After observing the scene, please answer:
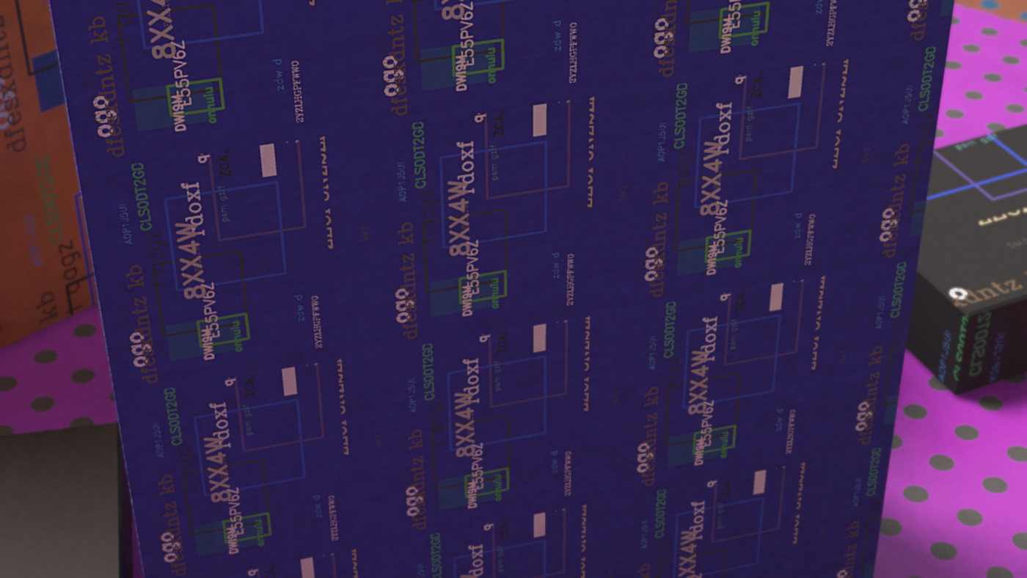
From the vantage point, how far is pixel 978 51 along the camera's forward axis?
0.697 meters

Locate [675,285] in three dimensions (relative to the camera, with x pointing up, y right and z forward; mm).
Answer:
(1, 33, 393)

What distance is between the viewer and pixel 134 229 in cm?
35.1

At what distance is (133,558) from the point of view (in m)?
0.487

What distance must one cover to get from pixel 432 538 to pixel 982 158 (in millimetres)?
251

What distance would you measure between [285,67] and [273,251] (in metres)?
0.039

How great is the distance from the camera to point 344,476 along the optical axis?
398mm

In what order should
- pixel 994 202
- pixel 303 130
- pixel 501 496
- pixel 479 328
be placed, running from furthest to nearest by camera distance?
1. pixel 994 202
2. pixel 501 496
3. pixel 479 328
4. pixel 303 130

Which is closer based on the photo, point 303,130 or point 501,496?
point 303,130

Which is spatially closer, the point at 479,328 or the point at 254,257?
the point at 254,257

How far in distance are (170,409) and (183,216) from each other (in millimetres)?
44

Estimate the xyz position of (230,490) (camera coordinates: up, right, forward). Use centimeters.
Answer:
(-4.1, -5.7, 39.2)

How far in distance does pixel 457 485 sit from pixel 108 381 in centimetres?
17.3

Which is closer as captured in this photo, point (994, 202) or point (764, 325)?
point (764, 325)

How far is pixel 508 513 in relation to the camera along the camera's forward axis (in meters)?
0.416

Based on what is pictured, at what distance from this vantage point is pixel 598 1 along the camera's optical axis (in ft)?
1.147

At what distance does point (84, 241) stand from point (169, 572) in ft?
0.604

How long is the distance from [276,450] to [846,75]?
0.136 m

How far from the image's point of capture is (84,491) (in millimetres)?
471

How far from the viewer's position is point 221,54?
335mm

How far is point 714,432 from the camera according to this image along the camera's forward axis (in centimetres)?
41.9

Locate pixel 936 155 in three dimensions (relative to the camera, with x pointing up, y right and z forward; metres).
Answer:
(0.041, 0.128, 0.585)

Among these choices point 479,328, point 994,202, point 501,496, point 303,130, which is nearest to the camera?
point 303,130
